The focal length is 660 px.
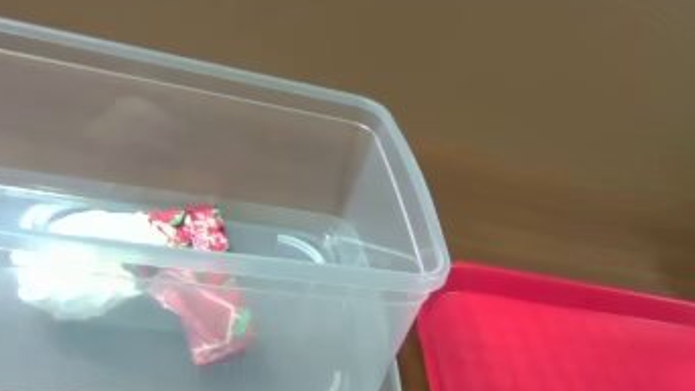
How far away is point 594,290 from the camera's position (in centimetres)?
45.0

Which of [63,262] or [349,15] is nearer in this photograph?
[63,262]

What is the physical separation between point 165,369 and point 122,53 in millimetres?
188

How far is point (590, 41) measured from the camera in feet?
1.95

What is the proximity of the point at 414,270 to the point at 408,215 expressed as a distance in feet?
0.12

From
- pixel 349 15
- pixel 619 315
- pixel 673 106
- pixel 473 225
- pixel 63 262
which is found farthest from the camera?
pixel 673 106

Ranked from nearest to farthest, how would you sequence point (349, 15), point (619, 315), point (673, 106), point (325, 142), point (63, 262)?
point (63, 262), point (325, 142), point (619, 315), point (349, 15), point (673, 106)

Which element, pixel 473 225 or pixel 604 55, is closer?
pixel 473 225

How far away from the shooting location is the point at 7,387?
0.871 feet

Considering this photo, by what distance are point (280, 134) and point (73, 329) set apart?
0.617 ft

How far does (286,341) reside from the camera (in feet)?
0.88

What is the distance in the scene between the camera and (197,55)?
582 millimetres

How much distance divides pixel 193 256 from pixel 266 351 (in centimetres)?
5.8

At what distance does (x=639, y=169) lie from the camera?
0.67 meters

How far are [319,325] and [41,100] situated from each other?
222mm

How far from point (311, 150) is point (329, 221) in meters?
0.05

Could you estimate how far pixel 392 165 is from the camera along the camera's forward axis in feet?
1.16

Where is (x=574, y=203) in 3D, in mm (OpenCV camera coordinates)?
(218, 8, 608)

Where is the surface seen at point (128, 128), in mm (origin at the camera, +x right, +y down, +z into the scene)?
(-124, -38, 401)

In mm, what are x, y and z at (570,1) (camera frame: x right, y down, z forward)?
(201, -176, 574)

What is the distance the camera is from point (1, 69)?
37.5cm

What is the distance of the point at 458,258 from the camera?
47.5 cm
